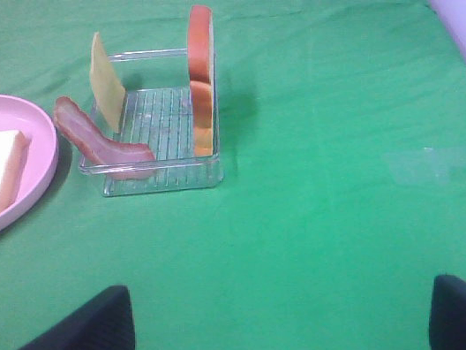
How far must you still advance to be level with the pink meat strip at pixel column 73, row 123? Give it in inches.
12.4 inches
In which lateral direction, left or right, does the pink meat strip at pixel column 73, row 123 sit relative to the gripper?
Left
